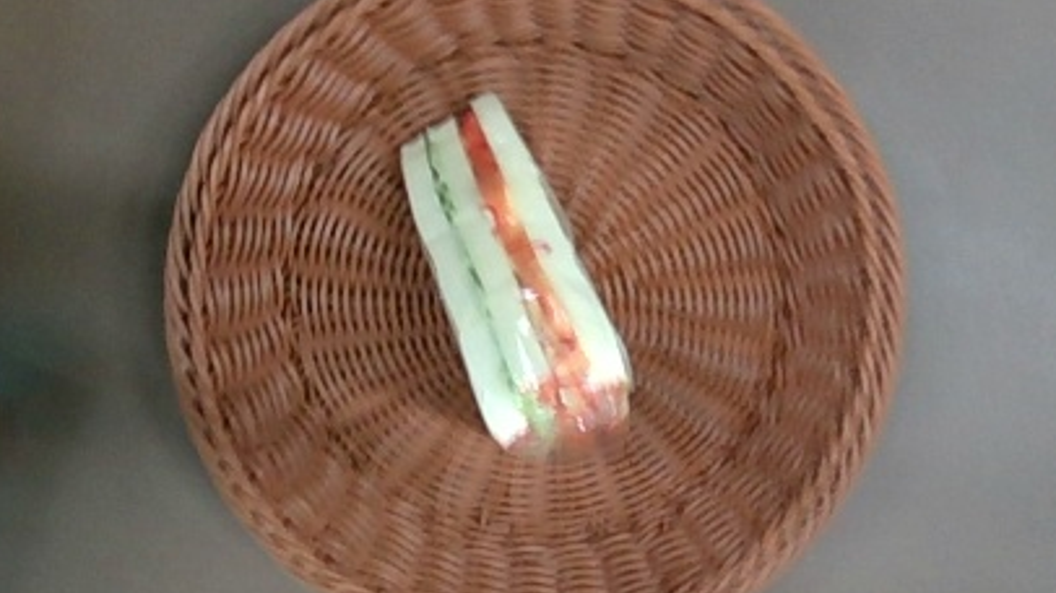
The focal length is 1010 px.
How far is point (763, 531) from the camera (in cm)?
42.8
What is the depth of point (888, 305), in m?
0.409
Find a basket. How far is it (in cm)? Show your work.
Location: (713, 167)
Edge pixels: (167, 296), (901, 296)
Size in pixels = 901 - 167 = 734 px
Physical size ≈ 29.2 cm
Depth = focal length · physical size / size in pixels = 1010 · 29.2 / 734 = 40.2 cm
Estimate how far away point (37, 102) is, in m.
0.430
